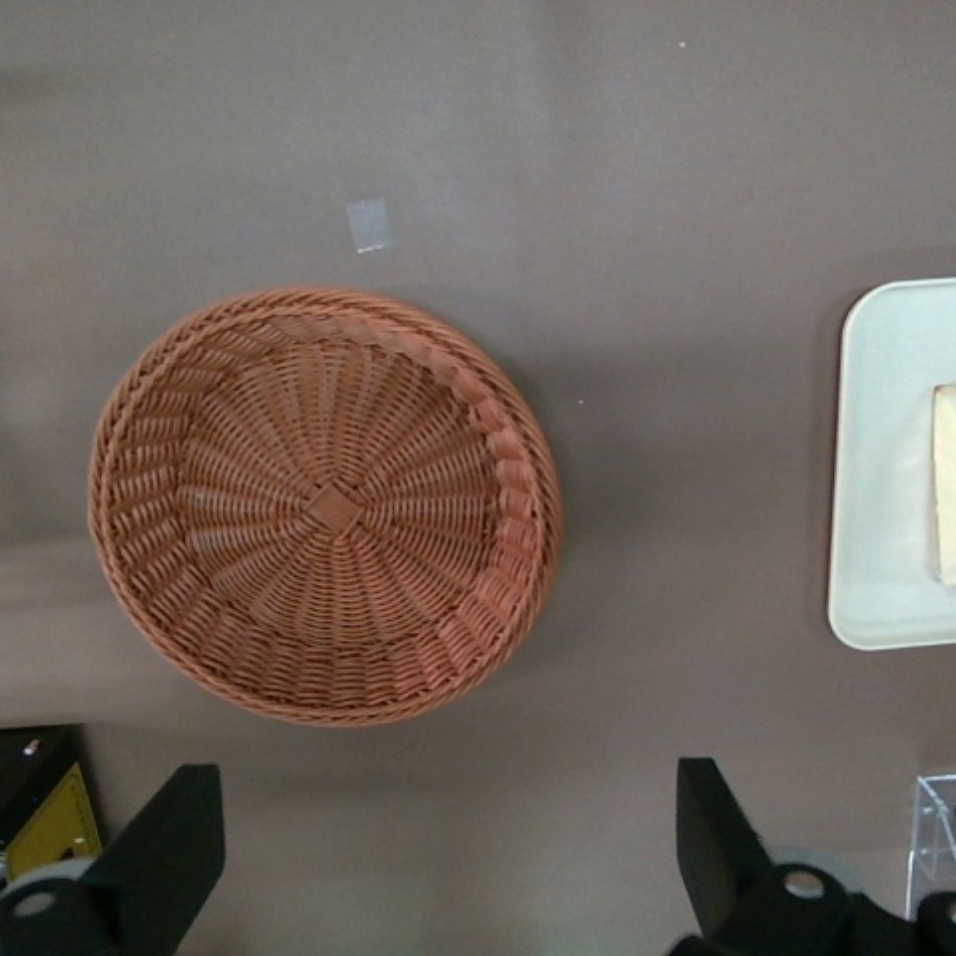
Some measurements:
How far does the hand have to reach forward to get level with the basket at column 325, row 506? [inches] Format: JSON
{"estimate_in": 14.3}

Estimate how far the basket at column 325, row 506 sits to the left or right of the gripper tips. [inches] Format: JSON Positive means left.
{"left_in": 4.1}

